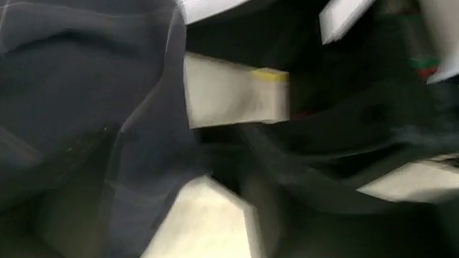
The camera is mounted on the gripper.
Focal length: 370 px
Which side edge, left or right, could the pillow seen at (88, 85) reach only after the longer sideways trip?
right

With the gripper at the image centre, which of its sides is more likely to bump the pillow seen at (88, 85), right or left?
left

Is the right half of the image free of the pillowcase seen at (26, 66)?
yes

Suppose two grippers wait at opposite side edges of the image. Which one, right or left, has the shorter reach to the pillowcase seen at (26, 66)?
left

